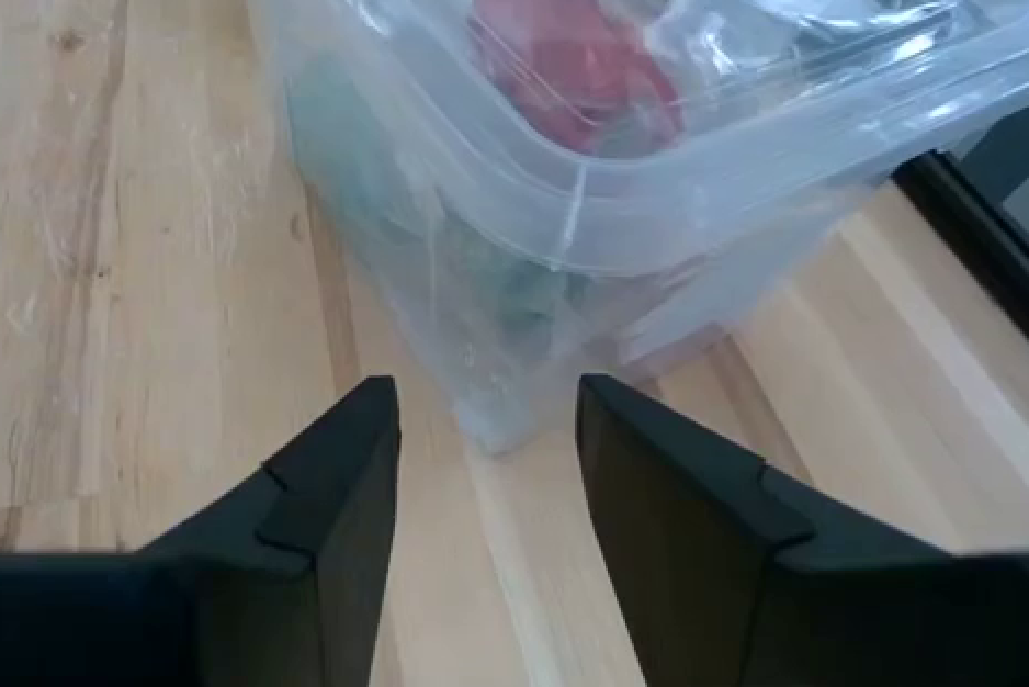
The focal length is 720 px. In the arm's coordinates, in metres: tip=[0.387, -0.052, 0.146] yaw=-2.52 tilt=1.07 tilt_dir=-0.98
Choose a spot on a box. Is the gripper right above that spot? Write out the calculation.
Box: at (643, 233)
Where the gripper would land: (426, 666)
Gap right in the image ~ 0.040 m
Gap up in the image ~ 0.059 m
Image right, in the arm's axes = (cos(yaw), sin(yaw)) = (cos(-2.52), sin(-2.52)) = (-0.813, -0.582)
Image up, in the arm's axes = (-sin(yaw), cos(yaw)) = (0.582, -0.813)
Move = gap right * image right + gap up * image up = 0.040 * (-0.813, -0.582) + 0.059 * (0.582, -0.813) = (0.002, -0.071) m
Target = tip + move = (0.387, -0.052) + (0.002, -0.071) = (0.389, -0.123) m
Length of the move = sqrt(0.002**2 + (-0.071)**2) = 0.071 m
Lined up (within 0.02 m)? 0.071 >= 0.02, so no
